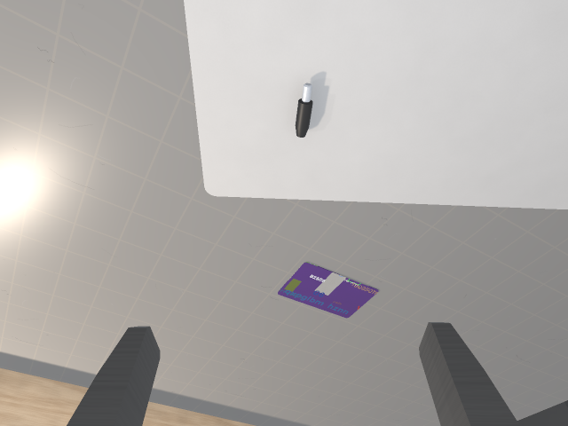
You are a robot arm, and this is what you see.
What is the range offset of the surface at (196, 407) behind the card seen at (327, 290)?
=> 17.5 centimetres
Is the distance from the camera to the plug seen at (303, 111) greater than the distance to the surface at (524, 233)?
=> no
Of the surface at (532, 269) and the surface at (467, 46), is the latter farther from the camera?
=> no
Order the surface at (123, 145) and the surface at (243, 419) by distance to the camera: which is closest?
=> the surface at (123, 145)
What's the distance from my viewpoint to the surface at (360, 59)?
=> 22.3 centimetres
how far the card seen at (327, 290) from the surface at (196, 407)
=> 31.9 centimetres
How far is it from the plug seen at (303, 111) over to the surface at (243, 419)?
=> 50.8 centimetres
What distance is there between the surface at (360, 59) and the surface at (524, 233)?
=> 21.4 centimetres
